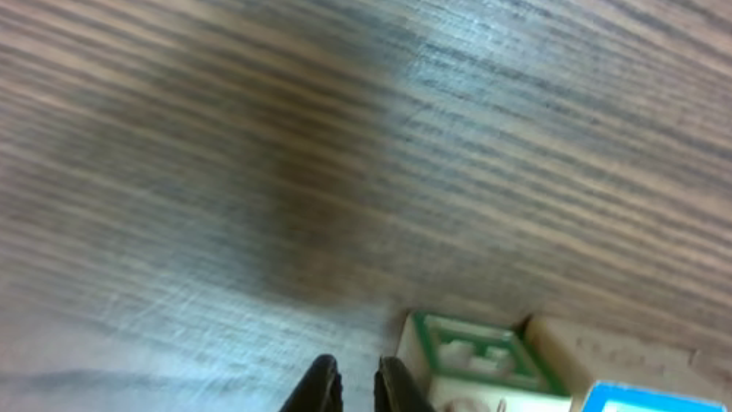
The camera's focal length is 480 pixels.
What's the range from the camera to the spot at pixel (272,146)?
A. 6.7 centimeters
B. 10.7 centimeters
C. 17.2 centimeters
B
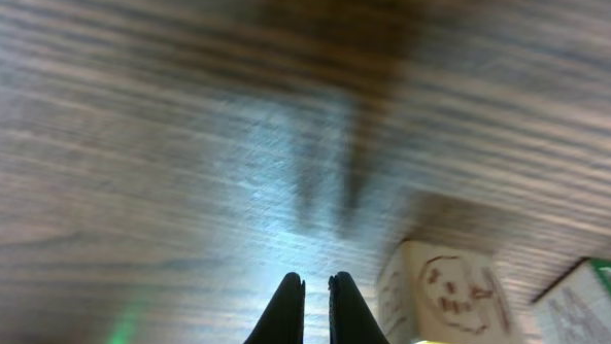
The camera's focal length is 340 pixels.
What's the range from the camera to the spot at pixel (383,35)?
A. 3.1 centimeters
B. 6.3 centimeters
B
